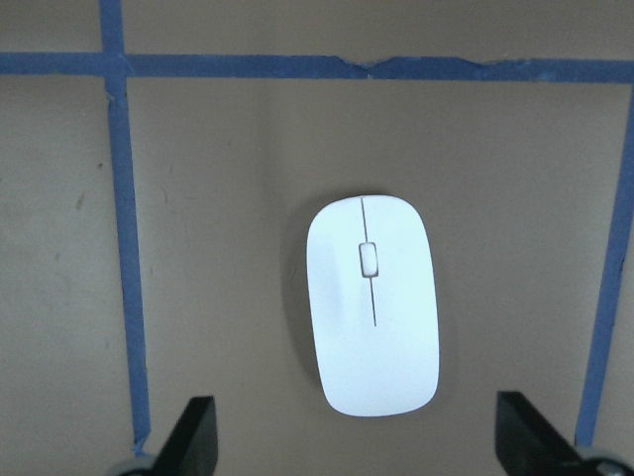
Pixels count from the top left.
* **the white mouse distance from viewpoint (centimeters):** 21.1
